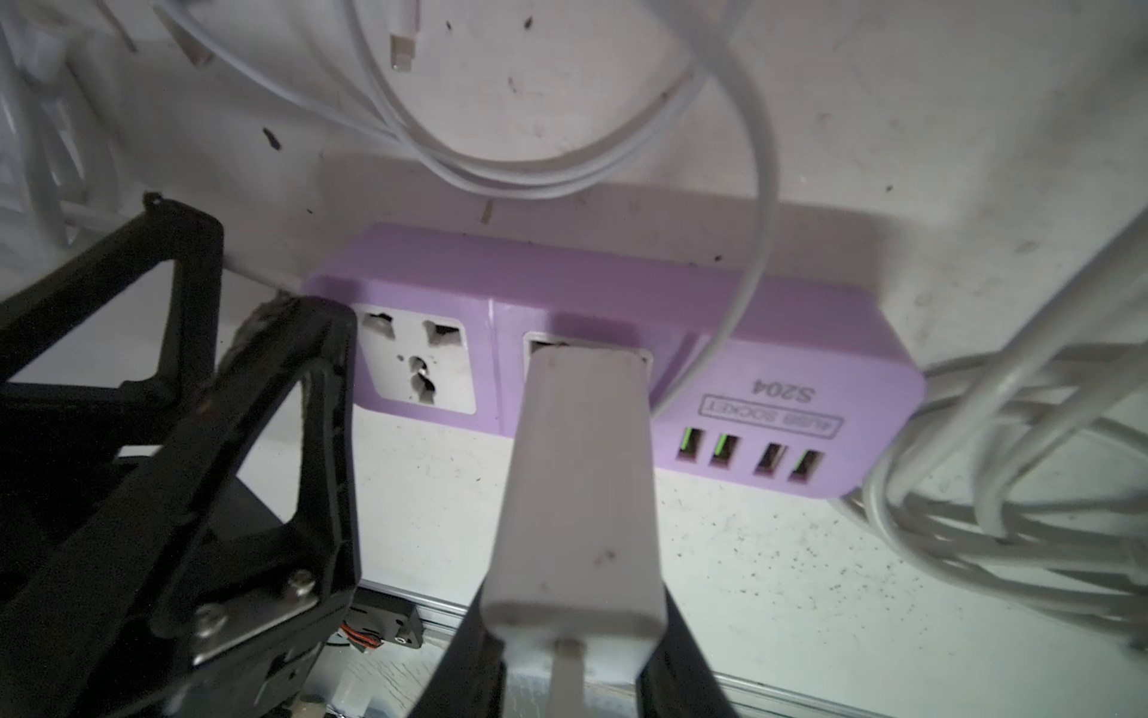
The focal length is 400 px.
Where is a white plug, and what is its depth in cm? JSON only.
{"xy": [571, 589], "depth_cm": 6.1}
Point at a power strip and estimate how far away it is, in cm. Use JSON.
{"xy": [791, 414], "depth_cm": 9.8}
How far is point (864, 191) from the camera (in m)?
0.090
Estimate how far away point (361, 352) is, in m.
0.111
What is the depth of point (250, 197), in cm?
12.0
